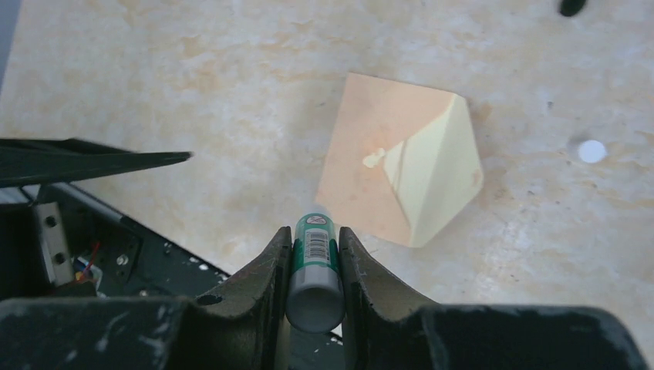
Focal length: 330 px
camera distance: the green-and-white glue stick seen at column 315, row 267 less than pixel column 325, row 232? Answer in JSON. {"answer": true}
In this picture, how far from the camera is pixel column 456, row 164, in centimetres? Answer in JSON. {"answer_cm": 33.0}
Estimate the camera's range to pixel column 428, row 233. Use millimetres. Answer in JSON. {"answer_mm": 340}
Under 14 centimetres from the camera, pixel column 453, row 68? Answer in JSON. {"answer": false}
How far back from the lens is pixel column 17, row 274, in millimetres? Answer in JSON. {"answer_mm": 169}
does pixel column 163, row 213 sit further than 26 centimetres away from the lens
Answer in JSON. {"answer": true}
